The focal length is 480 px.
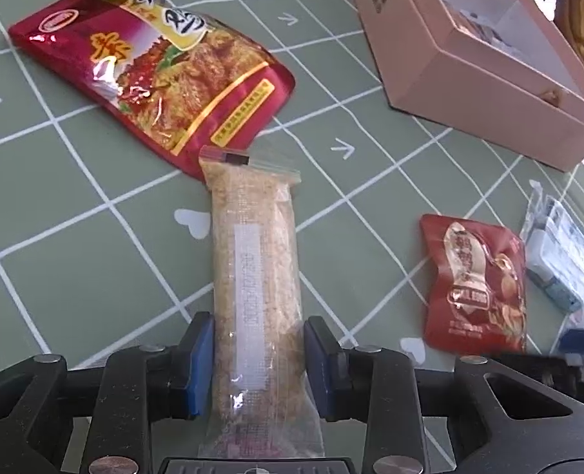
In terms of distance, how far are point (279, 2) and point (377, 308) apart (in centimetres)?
22.0

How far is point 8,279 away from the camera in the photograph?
0.489 feet

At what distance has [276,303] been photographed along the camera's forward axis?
154 millimetres

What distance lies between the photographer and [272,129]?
0.24 meters

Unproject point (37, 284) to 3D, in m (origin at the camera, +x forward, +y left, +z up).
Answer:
(0.153, 0.089, -0.018)

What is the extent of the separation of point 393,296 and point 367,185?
0.06 m

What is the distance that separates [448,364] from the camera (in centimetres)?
21.8

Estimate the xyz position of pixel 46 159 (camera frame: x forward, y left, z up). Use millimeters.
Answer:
(178, 100, 31)

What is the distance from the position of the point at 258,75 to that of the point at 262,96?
0.01 meters

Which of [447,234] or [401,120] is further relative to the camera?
[401,120]

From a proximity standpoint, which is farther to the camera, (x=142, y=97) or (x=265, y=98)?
(x=265, y=98)

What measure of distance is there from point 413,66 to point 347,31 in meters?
0.07

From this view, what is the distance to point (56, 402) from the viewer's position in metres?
0.08

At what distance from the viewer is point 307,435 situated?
0.13 m

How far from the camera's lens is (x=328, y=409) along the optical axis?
107 mm

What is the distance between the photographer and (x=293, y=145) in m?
0.24

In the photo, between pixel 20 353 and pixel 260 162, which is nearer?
pixel 20 353

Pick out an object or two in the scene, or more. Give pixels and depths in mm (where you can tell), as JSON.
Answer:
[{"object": "large red pouch", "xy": [157, 76], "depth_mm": 210}, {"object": "long clear-wrapped beige snack bar", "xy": [254, 263]}]
